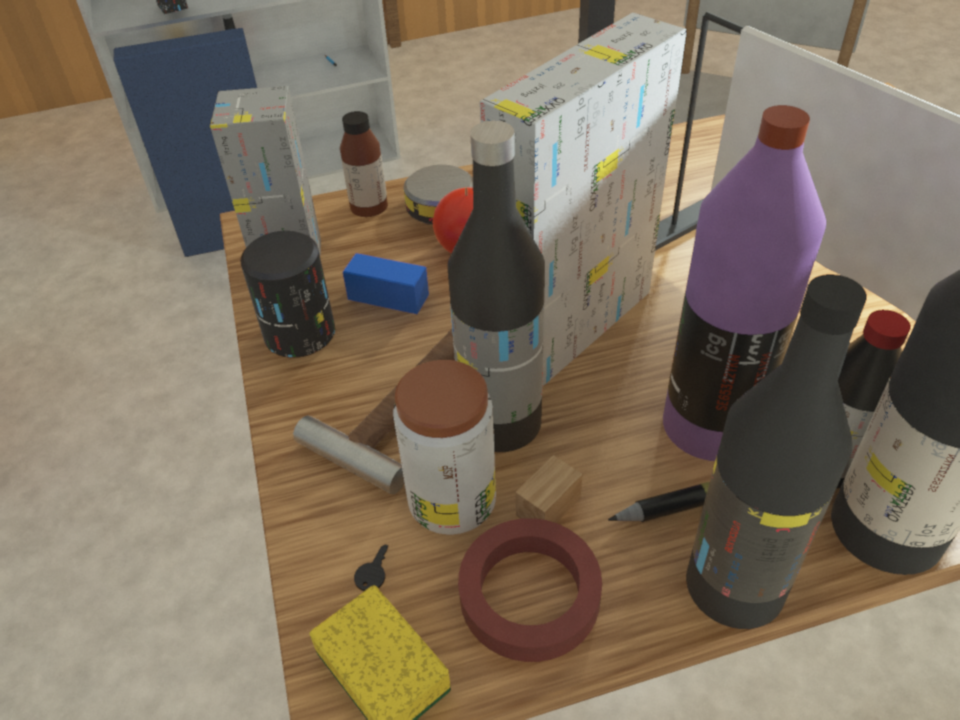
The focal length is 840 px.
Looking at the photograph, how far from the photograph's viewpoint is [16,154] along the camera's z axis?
9.685 ft

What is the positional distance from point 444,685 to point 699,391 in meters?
0.306

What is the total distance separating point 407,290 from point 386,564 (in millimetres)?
303

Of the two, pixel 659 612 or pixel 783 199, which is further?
pixel 659 612

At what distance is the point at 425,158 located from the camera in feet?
9.305

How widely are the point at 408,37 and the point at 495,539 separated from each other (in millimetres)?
3170

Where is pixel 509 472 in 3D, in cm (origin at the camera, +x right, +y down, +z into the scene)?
(2.6, 9.9, 74.4)

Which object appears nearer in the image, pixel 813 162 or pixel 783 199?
pixel 783 199

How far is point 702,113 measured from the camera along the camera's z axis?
2084 mm

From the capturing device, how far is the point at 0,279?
8.080 ft

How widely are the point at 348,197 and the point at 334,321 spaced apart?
19.9 cm

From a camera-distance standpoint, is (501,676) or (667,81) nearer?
(501,676)

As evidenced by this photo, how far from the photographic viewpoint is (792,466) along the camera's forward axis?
1.636 ft

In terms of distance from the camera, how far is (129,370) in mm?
2178

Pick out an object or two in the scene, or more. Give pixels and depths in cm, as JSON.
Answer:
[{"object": "box", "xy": [593, 172], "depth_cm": 69.5}, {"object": "jar", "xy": [446, 445], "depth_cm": 61.3}]

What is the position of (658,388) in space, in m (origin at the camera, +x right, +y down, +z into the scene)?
(0.171, 0.027, 0.808)

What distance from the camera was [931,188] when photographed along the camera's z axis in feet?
2.231

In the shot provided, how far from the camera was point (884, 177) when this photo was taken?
2.329ft
